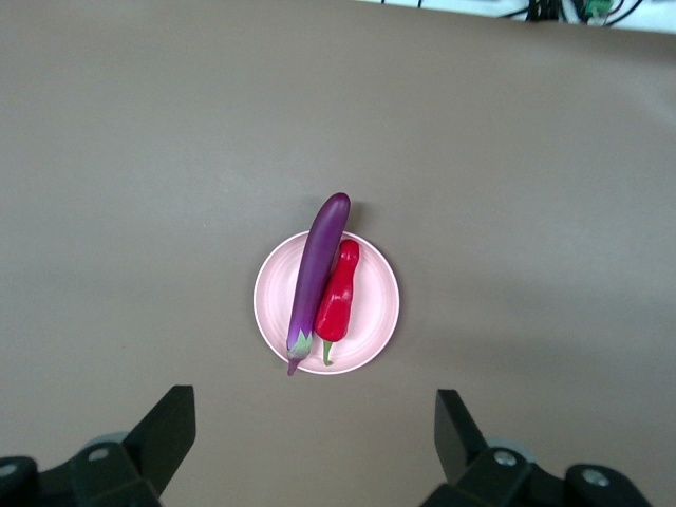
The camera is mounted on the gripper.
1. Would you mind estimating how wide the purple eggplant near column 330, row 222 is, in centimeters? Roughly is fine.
4 centimeters
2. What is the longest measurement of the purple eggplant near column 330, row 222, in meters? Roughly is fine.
0.24 meters
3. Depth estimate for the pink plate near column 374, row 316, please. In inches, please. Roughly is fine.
22 inches
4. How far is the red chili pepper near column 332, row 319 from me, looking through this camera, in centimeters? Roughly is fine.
52 centimeters
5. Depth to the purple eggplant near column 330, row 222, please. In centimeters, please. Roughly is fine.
51 centimeters
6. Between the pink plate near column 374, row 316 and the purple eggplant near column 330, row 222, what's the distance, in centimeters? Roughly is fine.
15 centimeters
